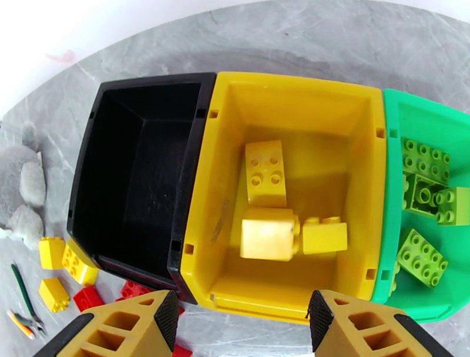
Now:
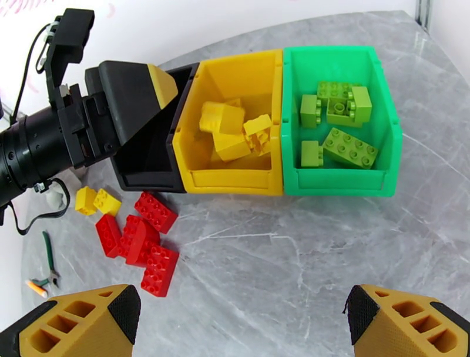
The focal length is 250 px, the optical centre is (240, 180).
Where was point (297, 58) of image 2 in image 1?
[399, 112]
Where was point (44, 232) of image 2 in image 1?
[12, 265]
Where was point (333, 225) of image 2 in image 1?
hidden
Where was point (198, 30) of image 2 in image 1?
out of view
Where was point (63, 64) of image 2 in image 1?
moved
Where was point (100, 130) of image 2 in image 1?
moved
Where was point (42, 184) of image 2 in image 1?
moved
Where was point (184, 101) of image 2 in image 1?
[191, 175]
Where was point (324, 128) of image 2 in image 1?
hidden
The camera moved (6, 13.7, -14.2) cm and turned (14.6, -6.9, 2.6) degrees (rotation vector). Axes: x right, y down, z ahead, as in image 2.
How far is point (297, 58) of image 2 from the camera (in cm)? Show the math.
Match in image 1: (399, 112)
Lens distortion: too large to triangulate
Depth by eye ~ 28.3 cm
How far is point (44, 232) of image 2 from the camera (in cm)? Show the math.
Match in image 1: (12, 265)
Lens distortion: too large to triangulate
Depth by eye ~ 42.0 cm
